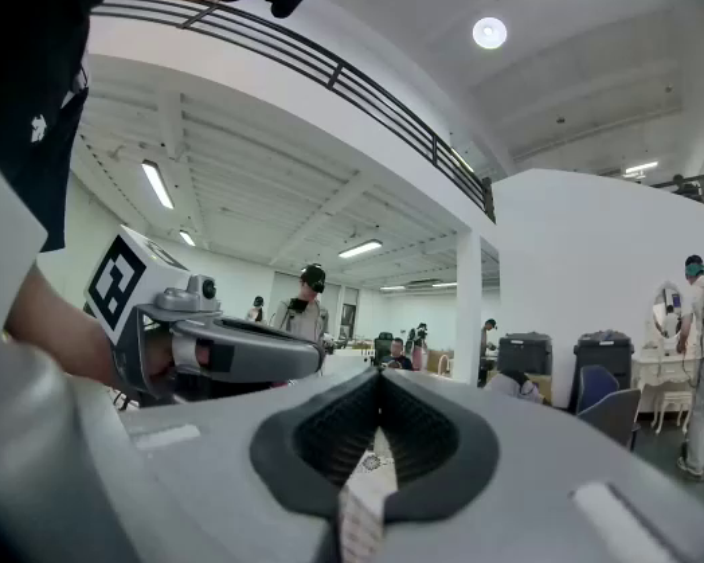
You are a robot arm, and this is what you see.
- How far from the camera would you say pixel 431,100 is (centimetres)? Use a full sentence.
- The range from the camera to pixel 431,100 is 288.5 cm.
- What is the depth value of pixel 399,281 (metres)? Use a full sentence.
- The depth of pixel 399,281 is 6.169 m.
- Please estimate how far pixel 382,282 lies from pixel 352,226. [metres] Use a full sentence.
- distance from pixel 382,282 to pixel 352,226 is roughly 3.327 m
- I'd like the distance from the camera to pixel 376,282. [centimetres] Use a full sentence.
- The distance between the lens and pixel 376,282 is 632.8 cm.
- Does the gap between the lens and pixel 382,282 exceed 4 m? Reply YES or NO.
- YES
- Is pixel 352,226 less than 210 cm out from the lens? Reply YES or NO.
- NO
